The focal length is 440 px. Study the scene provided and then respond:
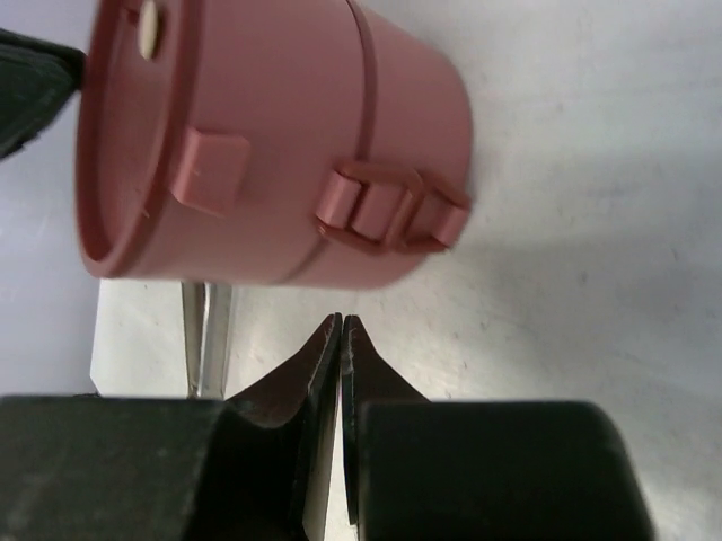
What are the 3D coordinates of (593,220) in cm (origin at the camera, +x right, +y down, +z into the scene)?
(8.8, -2.2, 16.7)

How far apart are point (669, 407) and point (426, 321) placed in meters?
0.106

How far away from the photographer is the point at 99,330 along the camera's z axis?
0.741 metres

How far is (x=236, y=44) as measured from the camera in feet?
0.420

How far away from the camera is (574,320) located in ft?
0.557

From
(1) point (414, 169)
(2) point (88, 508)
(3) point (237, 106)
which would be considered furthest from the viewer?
(1) point (414, 169)

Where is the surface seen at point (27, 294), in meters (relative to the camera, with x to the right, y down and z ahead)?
(-0.558, 0.029, 0.730)

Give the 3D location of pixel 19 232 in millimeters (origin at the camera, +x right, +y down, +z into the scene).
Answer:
(-555, -72, 709)

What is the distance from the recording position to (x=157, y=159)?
12.5cm

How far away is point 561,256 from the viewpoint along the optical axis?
6.91 inches

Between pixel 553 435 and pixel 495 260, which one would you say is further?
pixel 495 260

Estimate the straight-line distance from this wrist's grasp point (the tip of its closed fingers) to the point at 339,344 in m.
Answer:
0.032

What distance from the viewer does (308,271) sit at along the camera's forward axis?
192mm

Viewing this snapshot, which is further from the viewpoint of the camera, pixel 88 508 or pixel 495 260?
pixel 495 260

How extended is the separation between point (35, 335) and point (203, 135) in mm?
818

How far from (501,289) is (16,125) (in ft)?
0.830

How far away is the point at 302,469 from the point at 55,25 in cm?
90.9

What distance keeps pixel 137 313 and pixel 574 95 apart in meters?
0.578

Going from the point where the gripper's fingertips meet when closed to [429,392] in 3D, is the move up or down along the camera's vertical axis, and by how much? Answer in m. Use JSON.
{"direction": "down", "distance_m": 0.041}

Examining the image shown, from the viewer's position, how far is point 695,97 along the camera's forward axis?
0.477ft

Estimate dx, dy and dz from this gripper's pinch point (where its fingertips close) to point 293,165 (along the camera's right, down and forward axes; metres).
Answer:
(-0.017, -0.055, 0.000)

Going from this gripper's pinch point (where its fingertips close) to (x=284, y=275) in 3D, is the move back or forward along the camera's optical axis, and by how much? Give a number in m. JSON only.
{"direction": "forward", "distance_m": 0.039}

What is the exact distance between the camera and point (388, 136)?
0.172 m

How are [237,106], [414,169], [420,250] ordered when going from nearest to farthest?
[237,106] → [414,169] → [420,250]

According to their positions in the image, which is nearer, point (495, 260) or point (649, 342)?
point (649, 342)

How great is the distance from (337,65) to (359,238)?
6.5 cm

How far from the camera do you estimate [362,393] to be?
83 mm
